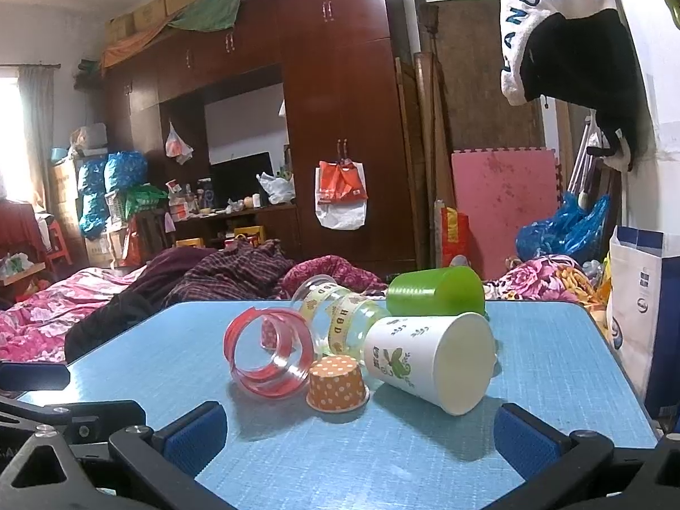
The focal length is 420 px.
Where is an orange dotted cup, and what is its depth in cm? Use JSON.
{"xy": [337, 384], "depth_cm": 30.1}
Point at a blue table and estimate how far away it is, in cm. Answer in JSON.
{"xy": [367, 466], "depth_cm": 24.4}
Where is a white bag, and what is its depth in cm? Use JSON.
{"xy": [660, 297], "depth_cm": 62.0}
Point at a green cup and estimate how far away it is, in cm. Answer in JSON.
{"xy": [437, 285], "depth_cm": 37.8}
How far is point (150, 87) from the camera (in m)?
2.876
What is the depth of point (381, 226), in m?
2.631
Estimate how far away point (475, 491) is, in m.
0.211
